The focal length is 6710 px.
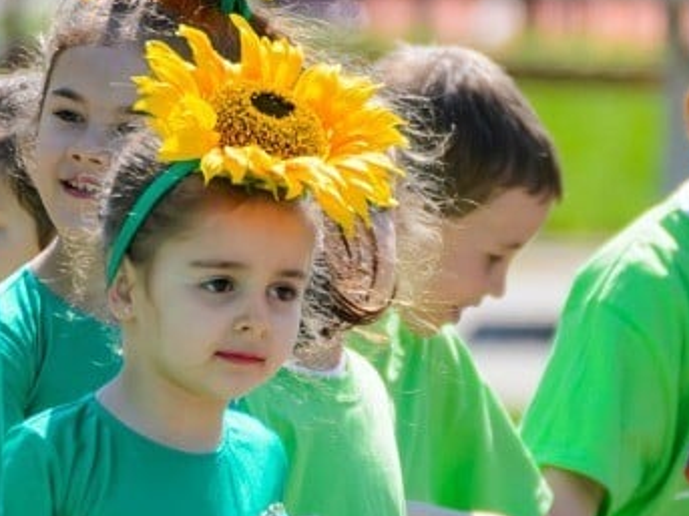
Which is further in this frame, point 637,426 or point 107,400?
point 637,426

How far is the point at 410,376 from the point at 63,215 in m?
0.79

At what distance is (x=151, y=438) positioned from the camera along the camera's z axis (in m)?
7.78

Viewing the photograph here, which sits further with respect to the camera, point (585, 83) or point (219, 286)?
point (585, 83)

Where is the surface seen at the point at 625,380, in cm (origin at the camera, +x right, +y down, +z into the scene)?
(40, 17, 947)

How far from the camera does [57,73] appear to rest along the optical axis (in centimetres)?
872

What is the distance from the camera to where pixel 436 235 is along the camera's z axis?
28.9 ft

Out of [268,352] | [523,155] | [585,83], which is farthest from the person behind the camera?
[585,83]

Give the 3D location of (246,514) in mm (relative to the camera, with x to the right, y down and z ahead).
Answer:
(-115, 301, 7852)

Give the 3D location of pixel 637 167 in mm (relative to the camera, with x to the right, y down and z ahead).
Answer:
(1282, -395, 29409)

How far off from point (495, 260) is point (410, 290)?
70 centimetres

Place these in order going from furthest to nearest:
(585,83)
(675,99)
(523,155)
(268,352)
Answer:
(585,83) → (675,99) → (523,155) → (268,352)

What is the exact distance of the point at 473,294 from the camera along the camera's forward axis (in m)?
9.46

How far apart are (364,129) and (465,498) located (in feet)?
4.43

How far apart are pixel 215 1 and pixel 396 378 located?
64 centimetres

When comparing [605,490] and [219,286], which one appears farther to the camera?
[605,490]

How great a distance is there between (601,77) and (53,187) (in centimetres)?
1859

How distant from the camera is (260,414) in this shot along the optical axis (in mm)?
8381

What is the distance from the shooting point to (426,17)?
36072 millimetres

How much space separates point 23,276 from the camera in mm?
8555

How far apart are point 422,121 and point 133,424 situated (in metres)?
1.77

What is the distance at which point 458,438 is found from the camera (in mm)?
9216

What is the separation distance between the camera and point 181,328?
25.4 ft
